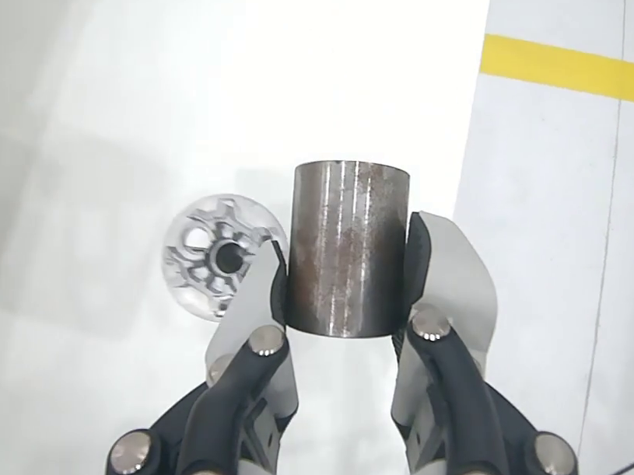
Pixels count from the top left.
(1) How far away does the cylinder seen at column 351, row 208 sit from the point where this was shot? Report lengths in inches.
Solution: 4.1 in.
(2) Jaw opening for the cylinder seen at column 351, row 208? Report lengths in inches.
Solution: 1.3 in.
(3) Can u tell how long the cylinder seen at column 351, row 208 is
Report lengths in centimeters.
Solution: 4.9 cm.
